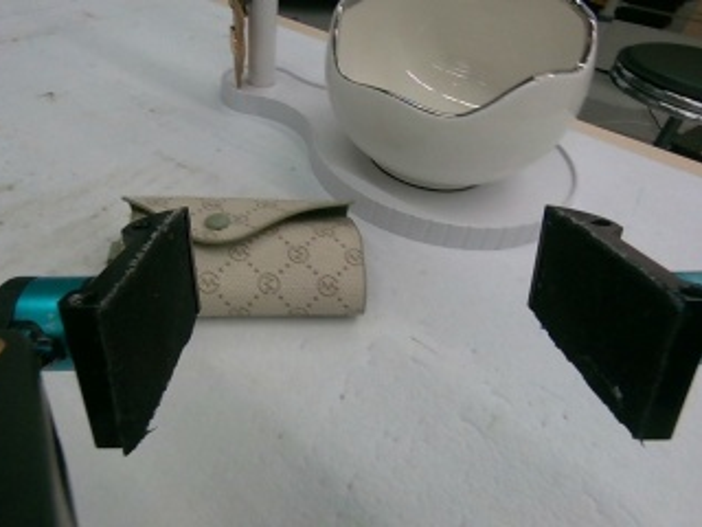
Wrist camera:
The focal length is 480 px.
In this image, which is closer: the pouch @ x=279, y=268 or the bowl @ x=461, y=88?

The pouch

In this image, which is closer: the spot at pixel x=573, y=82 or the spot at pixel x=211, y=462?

The spot at pixel x=211, y=462

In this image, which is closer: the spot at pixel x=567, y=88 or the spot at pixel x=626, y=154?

The spot at pixel x=567, y=88

